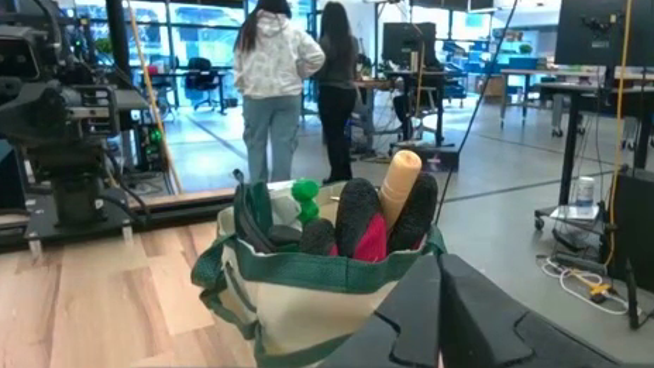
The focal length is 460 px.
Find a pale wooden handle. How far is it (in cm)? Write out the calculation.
Pixel: (400, 186)
Edges: (383, 214), (412, 152)
Span in the image = √((412 - 383)² + (214 - 152)²) = 68 px
Real span ≈ 4.2 cm
Distance = focal length · real span / span in the image = 460 · 4.2 / 68 = 28.4 cm
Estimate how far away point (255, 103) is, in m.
3.362
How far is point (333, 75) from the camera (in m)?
3.654
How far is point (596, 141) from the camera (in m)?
4.503
